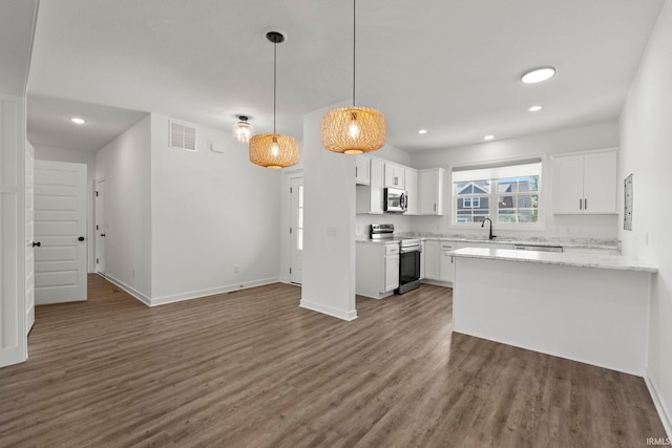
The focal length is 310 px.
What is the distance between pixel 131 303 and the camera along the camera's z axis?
4.54 m

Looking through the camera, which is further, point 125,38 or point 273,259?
point 273,259

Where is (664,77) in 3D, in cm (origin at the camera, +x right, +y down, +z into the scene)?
(225, -101, 215)

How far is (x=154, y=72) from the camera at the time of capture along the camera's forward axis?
3133 mm

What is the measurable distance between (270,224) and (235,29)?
386 cm

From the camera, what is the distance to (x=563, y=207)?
477 centimetres

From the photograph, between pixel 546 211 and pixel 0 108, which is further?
pixel 546 211

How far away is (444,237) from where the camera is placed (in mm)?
6172

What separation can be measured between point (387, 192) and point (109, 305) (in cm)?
457

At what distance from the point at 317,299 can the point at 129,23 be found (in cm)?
341

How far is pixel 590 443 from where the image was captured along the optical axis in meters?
1.76

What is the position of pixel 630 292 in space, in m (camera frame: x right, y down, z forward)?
(2.41, 0.56, 2.56)

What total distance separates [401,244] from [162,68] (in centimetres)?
398

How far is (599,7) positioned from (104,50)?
3848 mm

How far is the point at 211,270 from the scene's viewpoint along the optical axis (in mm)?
5082

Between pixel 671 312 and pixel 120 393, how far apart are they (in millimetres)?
3669

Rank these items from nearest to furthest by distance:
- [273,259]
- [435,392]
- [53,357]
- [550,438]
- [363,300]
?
[550,438] → [435,392] → [53,357] → [363,300] → [273,259]

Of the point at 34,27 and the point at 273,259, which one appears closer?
the point at 34,27

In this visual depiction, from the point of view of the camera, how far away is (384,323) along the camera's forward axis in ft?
12.2

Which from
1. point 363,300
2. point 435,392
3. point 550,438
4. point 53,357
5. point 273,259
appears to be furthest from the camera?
point 273,259

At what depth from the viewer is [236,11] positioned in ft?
7.23

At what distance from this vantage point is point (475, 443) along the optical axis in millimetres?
1745

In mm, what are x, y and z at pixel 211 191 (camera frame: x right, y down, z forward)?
(-2014, -527, 5062)
